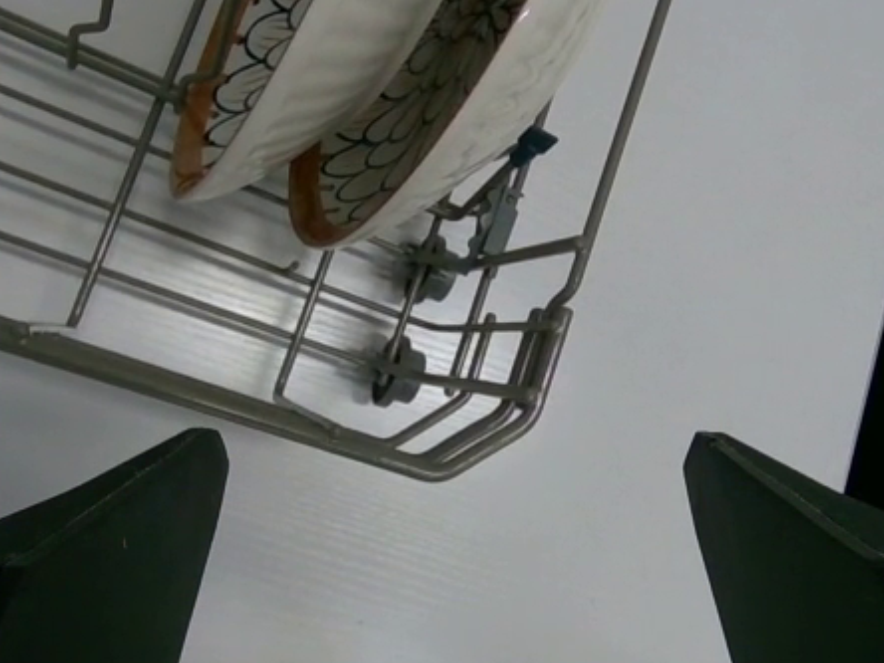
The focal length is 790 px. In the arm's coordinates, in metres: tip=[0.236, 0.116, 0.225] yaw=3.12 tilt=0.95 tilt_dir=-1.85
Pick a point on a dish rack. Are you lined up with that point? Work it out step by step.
Dish rack: pixel (2, 188)
Where the gripper would land if it went straight down: (346, 423)
Error right in the image: about -0.121 m
Error up in the image: about 0.096 m
Image right, in the arm's axes = (cos(yaw), sin(yaw)) = (cos(3.12), sin(3.12)) = (-1.000, 0.022)
Image up, in the arm's axes = (-sin(yaw), cos(yaw)) = (-0.022, -1.000)
Move = error right * image right + error up * image up = -0.121 * (-1.000, 0.022) + 0.096 * (-0.022, -1.000) = (0.119, -0.099) m
Target = tip + move = (0.236, 0.116) + (0.119, -0.099) = (0.355, 0.017) m
Distance to move = sqrt(0.119^2 + (-0.099)^2) = 0.155 m
Lined up (within 0.02 m)? 0.155 >= 0.02, so no
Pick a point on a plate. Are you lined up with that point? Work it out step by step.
Plate: pixel (502, 38)
Where the gripper would land if it went straight down: (346, 423)
Error right in the image: about 0.023 m
Error up in the image: about 0.094 m
Image right, in the arm's axes = (cos(yaw), sin(yaw)) = (cos(3.12), sin(3.12)) = (-1.000, 0.022)
Image up, in the arm's axes = (-sin(yaw), cos(yaw)) = (-0.022, -1.000)
Move = error right * image right + error up * image up = 0.023 * (-1.000, 0.022) + 0.094 * (-0.022, -1.000) = (-0.025, -0.093) m
Target = tip + move = (0.236, 0.116) + (-0.025, -0.093) = (0.211, 0.023) m
Distance to move = sqrt((-0.025)^2 + (-0.093)^2) = 0.096 m
Lined up (within 0.02 m)? 0.096 >= 0.02, so no
